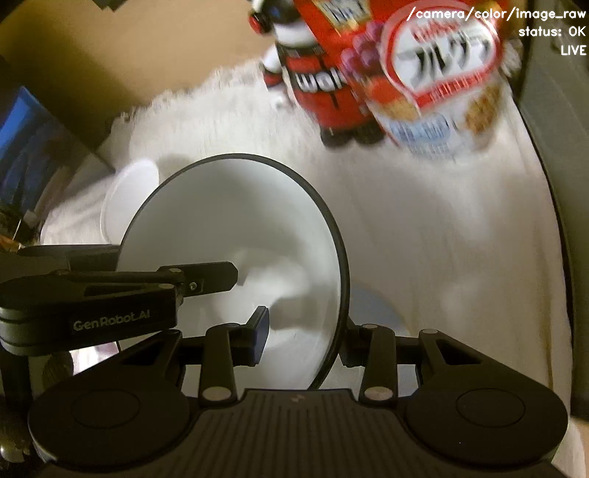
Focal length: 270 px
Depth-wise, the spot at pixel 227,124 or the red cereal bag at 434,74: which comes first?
the red cereal bag at 434,74
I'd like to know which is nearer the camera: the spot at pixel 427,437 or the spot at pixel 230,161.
the spot at pixel 427,437
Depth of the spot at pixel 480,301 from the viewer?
22.1 centimeters
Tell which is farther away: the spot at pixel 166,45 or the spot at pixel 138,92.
the spot at pixel 138,92
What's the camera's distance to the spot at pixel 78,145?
33.1 centimeters
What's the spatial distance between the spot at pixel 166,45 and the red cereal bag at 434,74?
36.8 centimeters
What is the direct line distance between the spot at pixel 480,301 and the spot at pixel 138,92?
58.7 centimeters
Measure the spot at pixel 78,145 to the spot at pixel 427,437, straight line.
53.2 centimeters
